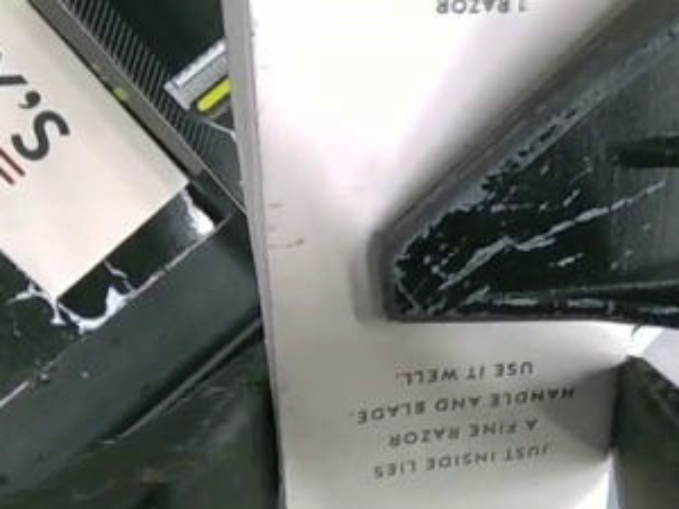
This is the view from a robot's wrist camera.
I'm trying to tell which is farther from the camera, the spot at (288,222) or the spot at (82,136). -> The spot at (82,136)
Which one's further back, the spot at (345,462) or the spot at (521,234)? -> The spot at (345,462)
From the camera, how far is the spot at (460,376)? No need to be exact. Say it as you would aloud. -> One hundred thirty millimetres
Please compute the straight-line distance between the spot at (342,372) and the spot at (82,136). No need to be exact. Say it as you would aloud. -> One hundred eighty-three millimetres
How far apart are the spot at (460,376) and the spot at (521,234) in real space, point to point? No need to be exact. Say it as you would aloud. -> Twenty-seven millimetres
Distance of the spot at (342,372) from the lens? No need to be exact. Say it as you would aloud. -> One hundred twenty-seven millimetres
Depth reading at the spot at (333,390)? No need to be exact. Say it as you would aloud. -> One hundred twenty-nine millimetres
